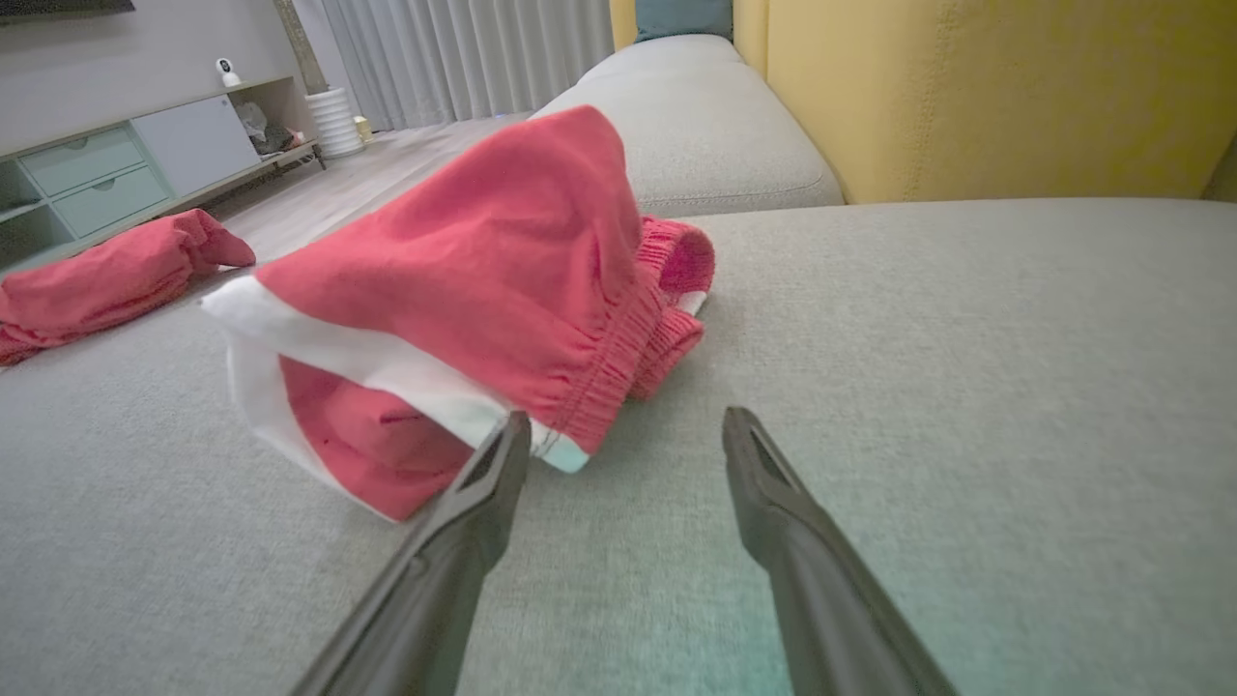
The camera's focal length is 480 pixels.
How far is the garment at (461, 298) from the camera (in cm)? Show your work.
Actual span ≈ 9.9 cm
Endpoints: (403, 194), (555, 468)
Span in the image = sqrt((555 - 403)^2 + (468 - 194)^2) = 313 px
Distance = focal length * actual span / span in the image = 480 * 9.9 / 313 = 15.2 cm
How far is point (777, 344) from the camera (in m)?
0.216
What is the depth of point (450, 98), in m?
3.454
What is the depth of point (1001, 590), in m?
0.129
